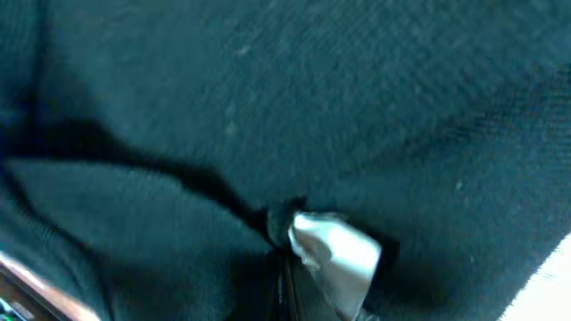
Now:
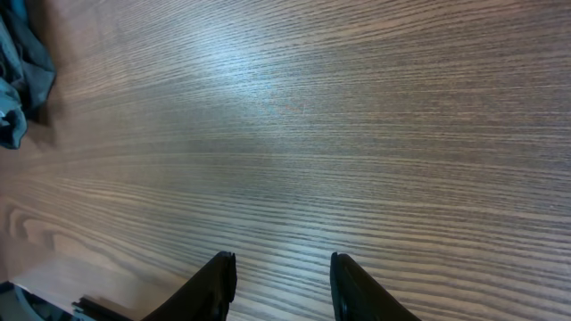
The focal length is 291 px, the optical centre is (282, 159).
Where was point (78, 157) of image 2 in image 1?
out of view
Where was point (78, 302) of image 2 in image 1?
out of view
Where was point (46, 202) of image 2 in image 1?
out of view
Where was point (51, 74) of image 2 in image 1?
out of view
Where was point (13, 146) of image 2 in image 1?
out of view
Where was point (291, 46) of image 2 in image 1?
out of view
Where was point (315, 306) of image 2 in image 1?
out of view
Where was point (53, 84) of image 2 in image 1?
out of view
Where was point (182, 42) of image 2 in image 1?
out of view
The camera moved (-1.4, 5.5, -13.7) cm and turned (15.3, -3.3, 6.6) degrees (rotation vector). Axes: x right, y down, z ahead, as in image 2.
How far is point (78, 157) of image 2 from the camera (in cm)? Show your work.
Match in image 1: out of view, so can't triangulate
Depth ~ 43.3 cm
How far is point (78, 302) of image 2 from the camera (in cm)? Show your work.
Match in image 1: out of view, so can't triangulate
Depth ~ 54.2 cm
